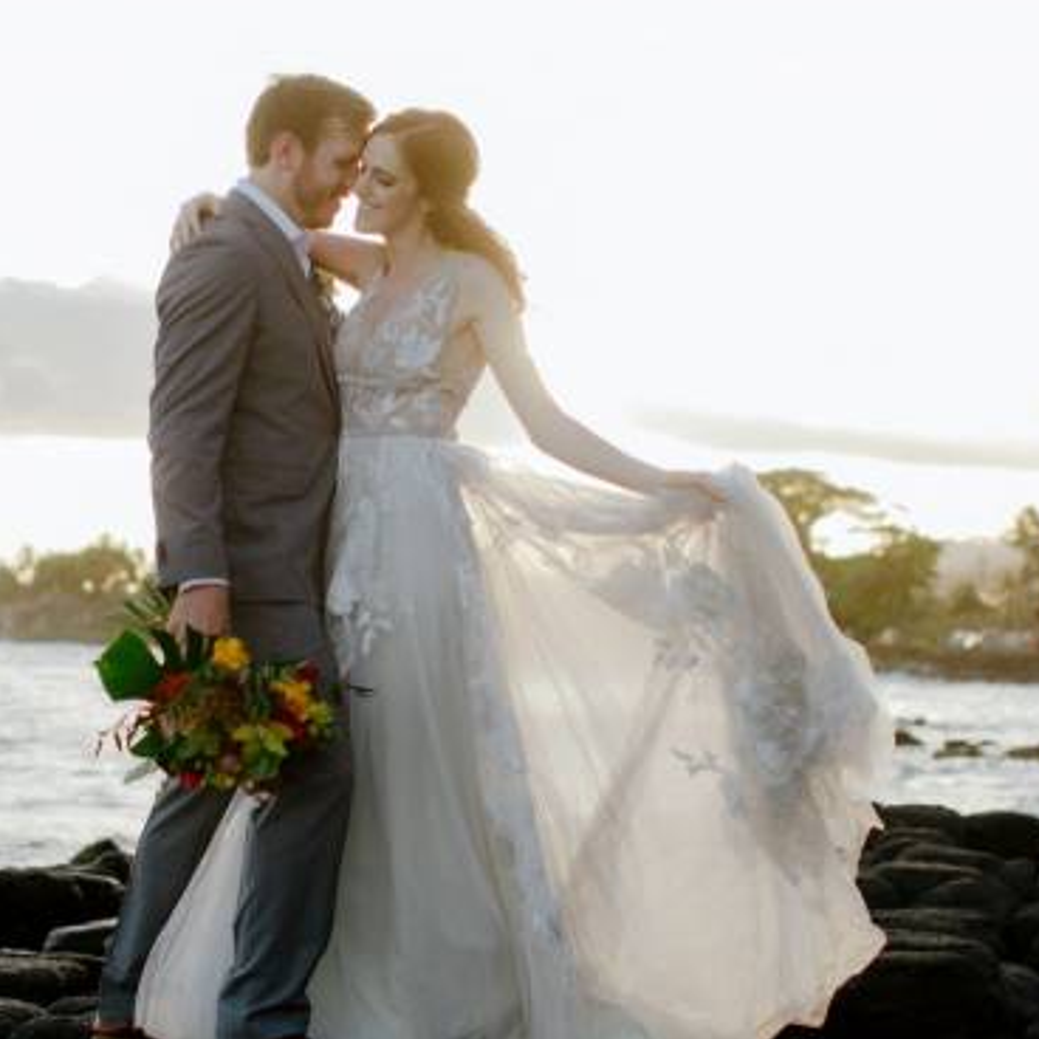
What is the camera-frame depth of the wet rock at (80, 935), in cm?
791.8
